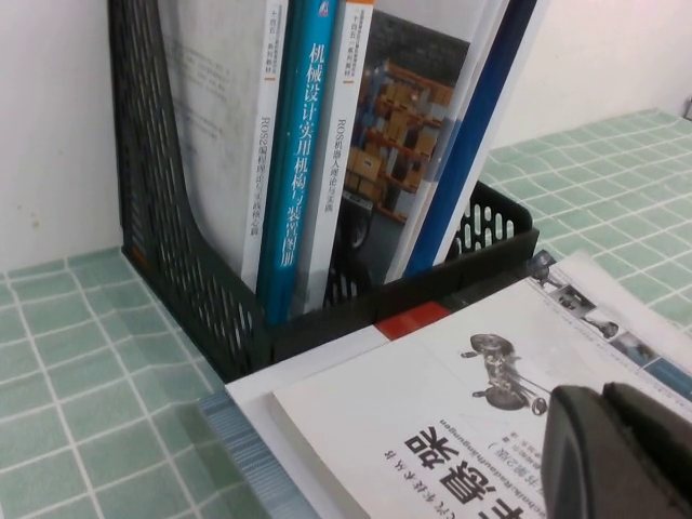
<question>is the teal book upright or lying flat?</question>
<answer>upright, leaning slightly</answer>
<question>Quick one: the spot at (566,187) nearer the lens than the spot at (37,321)?</question>
<answer>No</answer>
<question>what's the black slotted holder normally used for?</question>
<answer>It's for keeping books or files standing upright and organized.</answer>
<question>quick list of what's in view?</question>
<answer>books, black rack, green tiled surface, pale wall, dark gripper</answer>
<question>Give the depth of the spot at (35,148) relative to the camera. Give it in centimetres. Roughly is fine.</question>
<answer>52 cm</answer>
<question>How far into the scene is the white book at (433,421), counting from the camera? Give it in centimetres. Roughly is fine.</question>
<answer>37 cm</answer>
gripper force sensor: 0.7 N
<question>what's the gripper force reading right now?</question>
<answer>0.7 N</answer>
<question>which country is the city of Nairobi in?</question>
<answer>Nairobi is in Kenya.</answer>
